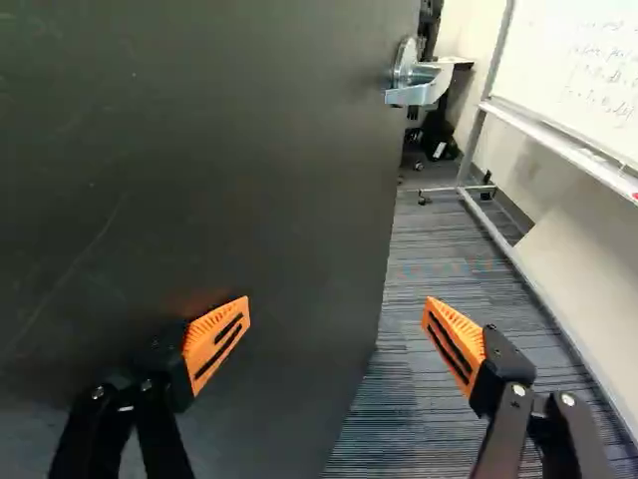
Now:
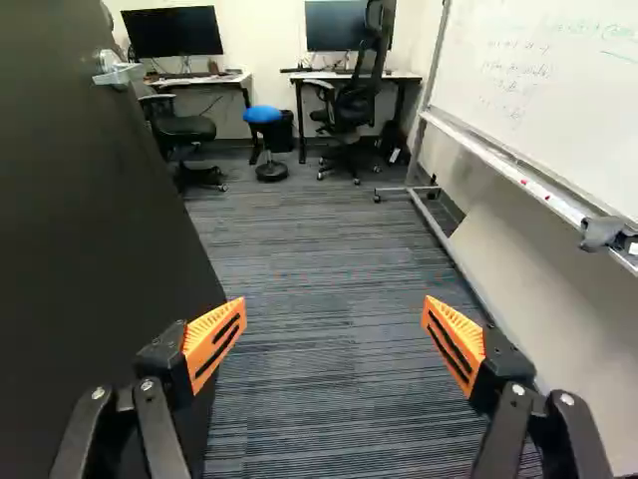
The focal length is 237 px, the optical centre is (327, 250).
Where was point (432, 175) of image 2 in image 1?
[486, 172]
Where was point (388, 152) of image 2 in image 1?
[431, 146]
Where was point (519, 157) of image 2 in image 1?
[625, 162]
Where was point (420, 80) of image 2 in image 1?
[471, 65]
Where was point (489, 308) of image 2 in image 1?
[571, 336]
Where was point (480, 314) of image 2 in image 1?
[557, 341]
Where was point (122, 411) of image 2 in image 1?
on the gripper
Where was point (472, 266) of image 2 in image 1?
[544, 283]
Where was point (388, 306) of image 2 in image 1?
hidden
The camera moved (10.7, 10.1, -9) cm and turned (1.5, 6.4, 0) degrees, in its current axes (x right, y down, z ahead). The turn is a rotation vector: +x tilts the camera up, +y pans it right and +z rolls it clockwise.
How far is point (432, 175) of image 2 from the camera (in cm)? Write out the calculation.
Same point in image 1: (486, 172)
Lens distortion: small
Corrected for the turn = (486, 172) rotated by (-1.5, -6.4, 0) degrees = (449, 184)
Disparity in x = 449 − 432 = 17 px
Pixels from centre = 449 − 327 = 122 px
Depth = (focal length × move right − pixels from centre × move ahead) ÷ disparity = (237 × 10.7 − 122 × (-9)) ÷ 17 = (2535.9 − (-1098)) ÷ 17 = 3633.9 ÷ 17 = 213.8 cm
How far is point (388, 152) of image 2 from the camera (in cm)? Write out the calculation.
Same point in image 1: (431, 146)
Lens distortion: small
Corrected for the turn = (431, 146) rotated by (-1.5, -6.4, 0) degrees = (400, 157)
Disparity in x = 400 − 388 = 12 px
Pixels from centre = 400 − 327 = 73 px
Depth = (focal length × move right − pixels from centre × move ahead) ÷ disparity = (237 × 10.7 − 73 × (-9)) ÷ 12 = (2535.9 − (-657)) ÷ 12 = 3192.9 ÷ 12 = 266.1 cm
